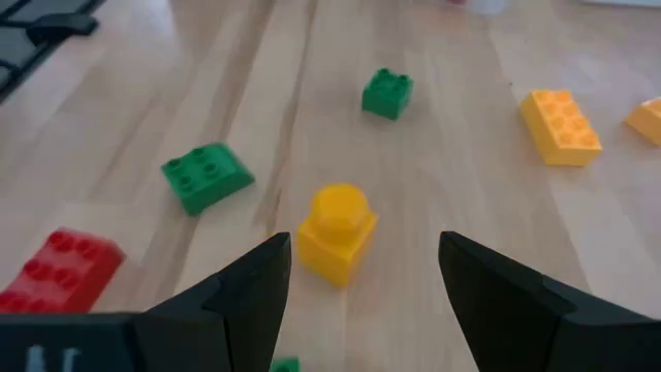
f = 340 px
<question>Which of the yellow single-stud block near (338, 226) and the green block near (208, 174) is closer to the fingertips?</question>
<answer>yellow single-stud block</answer>
